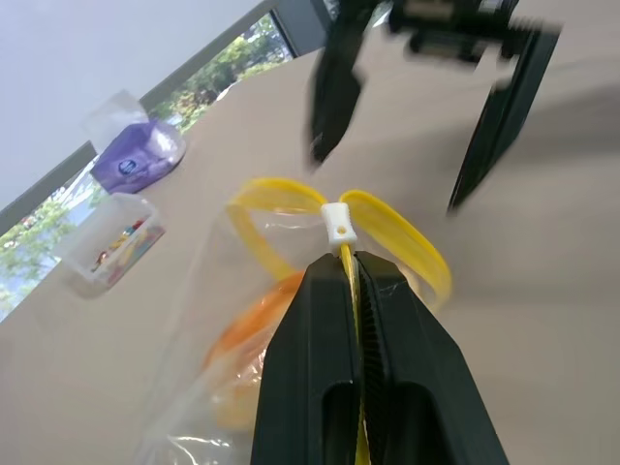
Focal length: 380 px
What's the distance to the point at [446, 43] from the camera position?
[a] 171 mm
[b] 358 mm
[c] 247 mm
[d] 118 mm
a
Find the distance between the point at [418, 266] and the camera.
[a] 154 mm
[b] 276 mm
a
How much is the distance from the point at [289, 320] to the point at [28, 192]?
[a] 1165 mm
[b] 3566 mm
[c] 666 mm
[d] 2038 mm
c
Please report the distance between the lens and the point at [126, 182].
[a] 1671 mm
[b] 501 mm
[c] 3052 mm
[d] 915 mm
b
Could you estimate how far the point at [28, 192] is from the camera?
[a] 1242 mm
[b] 2661 mm
[c] 579 mm
c
does the point at [526, 77] sit closer to the lens than the point at [101, 251] does
[a] No
[b] Yes
b
Camera-to-point at [289, 320] range?
[a] 47 mm
[b] 111 mm
[c] 72 mm
c
